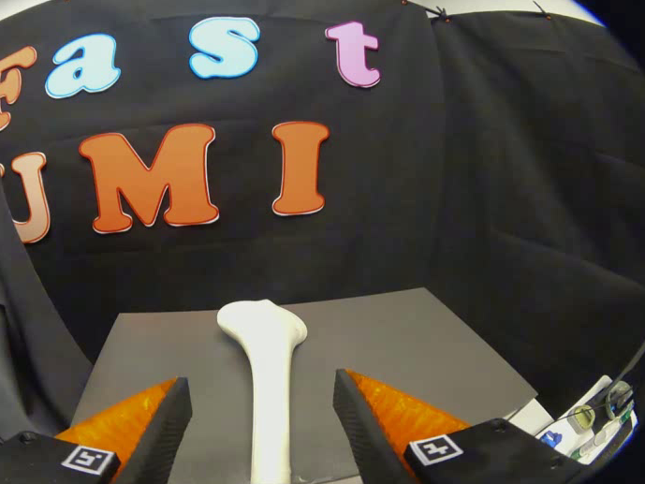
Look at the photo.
Prompt: Report the depth value at the spot at pixel (236, 255).
(A) 93.4 cm
(B) 65.9 cm
(C) 46.5 cm
Response: A

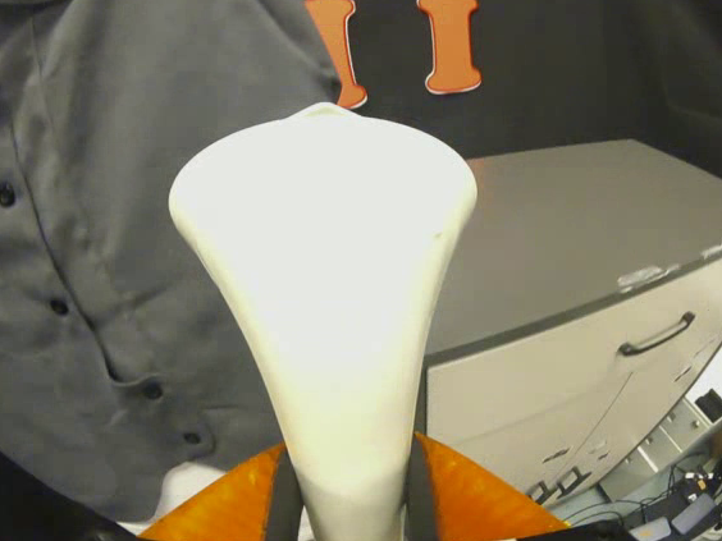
Prompt: Report the depth value at the spot at pixel (210, 362).
(A) 22.3 cm
(B) 32.8 cm
Response: B

